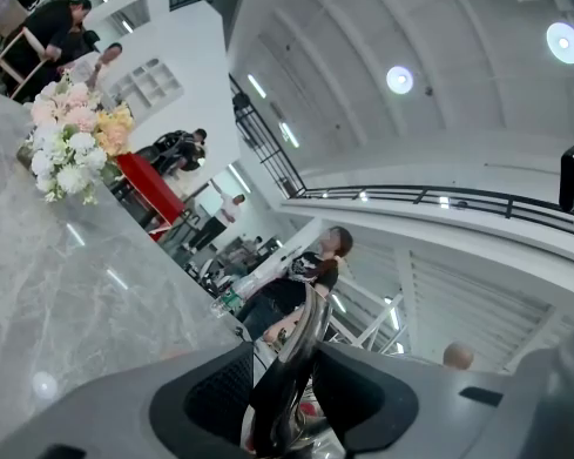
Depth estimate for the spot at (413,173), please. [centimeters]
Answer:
approximately 377.3 centimeters
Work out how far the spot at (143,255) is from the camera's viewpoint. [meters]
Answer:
approximately 0.438 meters
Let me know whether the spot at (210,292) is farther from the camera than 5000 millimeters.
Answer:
nope
